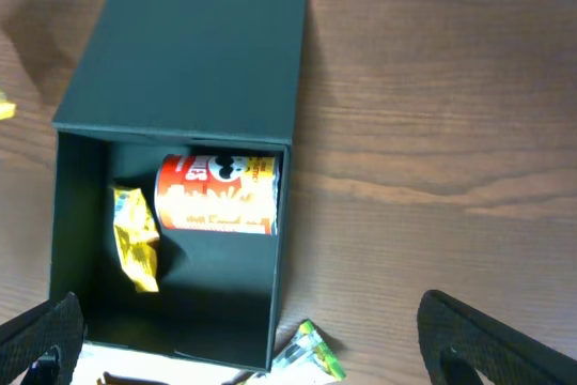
To crop this photo so the green packet at (x=306, y=364) is cut out but the yellow packet at (x=137, y=234) stays in, which side should be trimmed: right or left?
right

If I put my fingers on the left side of the green packet at (x=306, y=364), from the camera's view, are they between the green packet at (x=306, y=364) and the yellow packet at (x=137, y=234)?
yes

In a top-to-bottom list of what's in the photo, would the yellow packet at (x=137, y=234) be placed after the green packet at (x=306, y=364)?
no

Plotting raw top-origin pixel (x, y) centers on a standard y-up chart, which point sits nearer the chart's top, the green packet at (x=306, y=364) or the yellow packet at (x=137, y=234)?
the green packet

